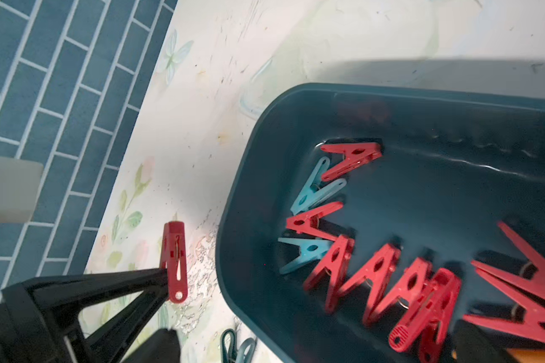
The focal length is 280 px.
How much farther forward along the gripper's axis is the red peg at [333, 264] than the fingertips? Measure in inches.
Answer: 4.3
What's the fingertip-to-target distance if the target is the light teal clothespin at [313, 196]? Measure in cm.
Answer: 16.2
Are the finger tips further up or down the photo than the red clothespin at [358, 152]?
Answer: Down.
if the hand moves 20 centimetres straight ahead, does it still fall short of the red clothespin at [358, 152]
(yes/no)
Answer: No.
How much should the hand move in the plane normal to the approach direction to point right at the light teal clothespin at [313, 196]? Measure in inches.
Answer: right 0.1, down 1.6
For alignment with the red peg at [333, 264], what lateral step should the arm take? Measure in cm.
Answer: right 1.9
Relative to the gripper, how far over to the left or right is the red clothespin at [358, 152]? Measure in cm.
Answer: right 4.2
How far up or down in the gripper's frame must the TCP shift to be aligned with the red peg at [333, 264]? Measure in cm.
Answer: down 7.2
